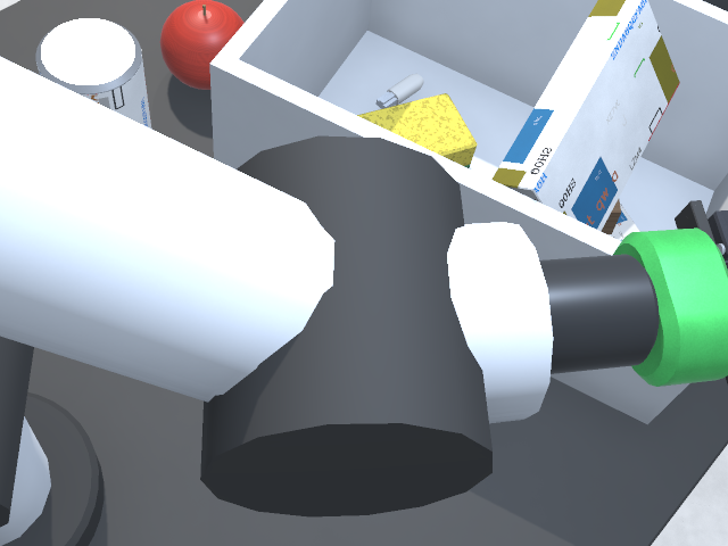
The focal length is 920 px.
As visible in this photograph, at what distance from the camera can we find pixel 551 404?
0.695 metres

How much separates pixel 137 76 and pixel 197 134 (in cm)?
11.1

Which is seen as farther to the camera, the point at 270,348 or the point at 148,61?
the point at 148,61

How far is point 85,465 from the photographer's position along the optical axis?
0.598m

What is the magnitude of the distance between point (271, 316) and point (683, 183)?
61.6cm

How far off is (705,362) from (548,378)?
7.3 cm

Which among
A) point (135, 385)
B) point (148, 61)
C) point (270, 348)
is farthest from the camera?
point (148, 61)

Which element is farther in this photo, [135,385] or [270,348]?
[135,385]

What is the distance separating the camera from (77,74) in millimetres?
664

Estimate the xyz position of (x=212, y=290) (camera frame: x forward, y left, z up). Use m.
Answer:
(0.287, 0.047, -0.005)

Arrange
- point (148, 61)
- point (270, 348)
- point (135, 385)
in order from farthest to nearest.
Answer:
point (148, 61), point (135, 385), point (270, 348)

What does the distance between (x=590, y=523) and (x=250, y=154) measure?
0.360 metres

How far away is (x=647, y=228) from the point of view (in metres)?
0.787

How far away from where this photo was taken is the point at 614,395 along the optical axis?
0.684 meters

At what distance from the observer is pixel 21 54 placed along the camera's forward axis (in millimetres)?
809

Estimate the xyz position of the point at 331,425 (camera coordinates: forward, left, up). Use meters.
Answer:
(0.286, 0.010, -0.047)

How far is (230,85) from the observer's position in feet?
2.009

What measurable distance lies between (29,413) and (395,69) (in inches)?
17.39

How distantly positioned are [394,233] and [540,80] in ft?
1.757

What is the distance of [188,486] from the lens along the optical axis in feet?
2.078

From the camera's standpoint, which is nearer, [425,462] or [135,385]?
[425,462]

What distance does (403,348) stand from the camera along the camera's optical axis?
0.988 ft

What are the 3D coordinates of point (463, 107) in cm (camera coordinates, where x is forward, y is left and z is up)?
(83.3, -9.1, 15.1)
